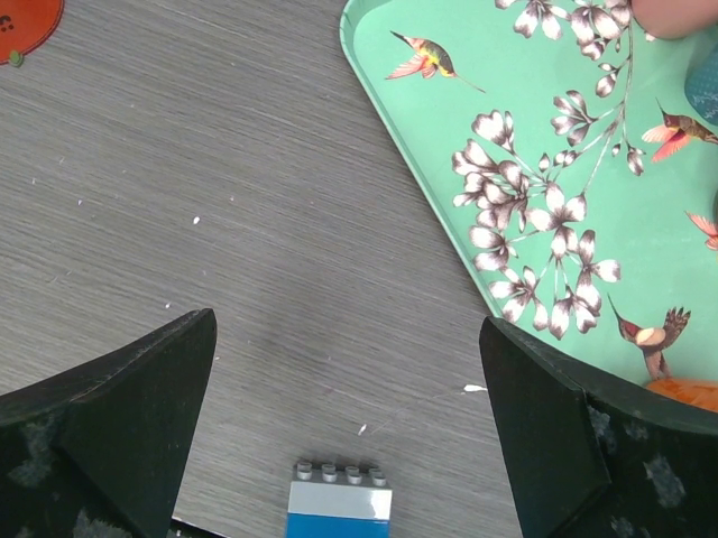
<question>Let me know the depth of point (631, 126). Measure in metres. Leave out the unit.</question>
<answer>0.38</answer>
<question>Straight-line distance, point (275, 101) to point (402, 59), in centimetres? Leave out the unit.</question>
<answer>10</answer>
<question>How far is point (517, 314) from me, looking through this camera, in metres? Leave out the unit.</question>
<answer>0.35</answer>
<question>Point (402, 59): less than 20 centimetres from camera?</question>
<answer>No</answer>
